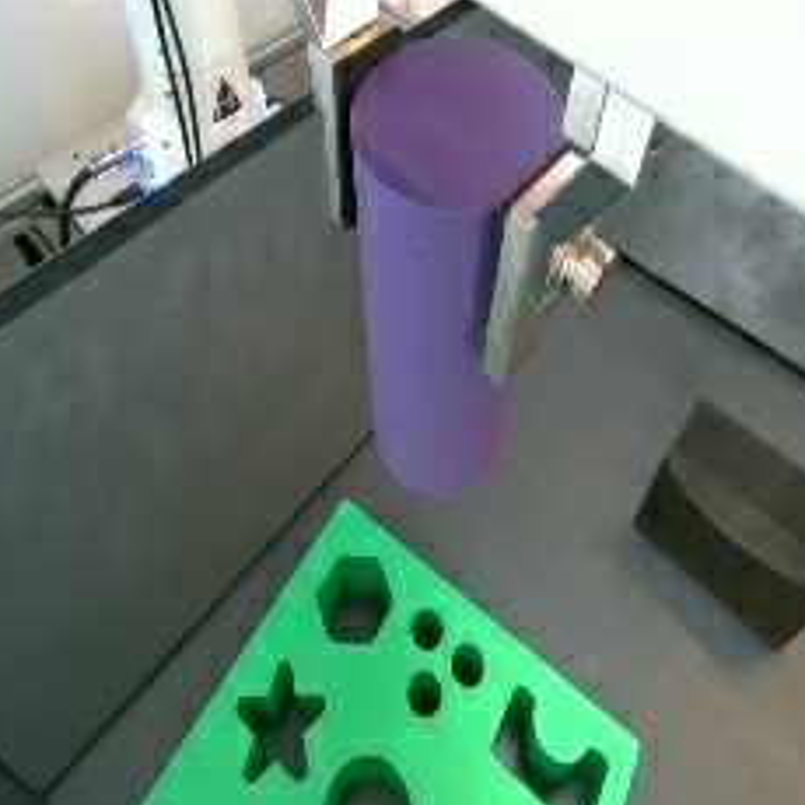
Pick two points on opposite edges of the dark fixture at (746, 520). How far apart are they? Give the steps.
True span ≈ 11.1 cm
Edge pixels: (696, 579), (793, 468)
Span in pixels = sqrt((793 - 696)^2 + (579 - 468)^2) = 147 px
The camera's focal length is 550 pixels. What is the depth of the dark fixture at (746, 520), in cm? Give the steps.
Depth = focal length * true span / span in pixels = 550 * 11.1 / 147 = 41.5 cm
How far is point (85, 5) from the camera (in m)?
0.769
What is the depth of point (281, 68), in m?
0.903
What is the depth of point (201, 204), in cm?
42.2
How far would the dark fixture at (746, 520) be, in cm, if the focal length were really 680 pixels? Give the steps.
Depth = focal length * true span / span in pixels = 680 * 11.1 / 147 = 51.3 cm
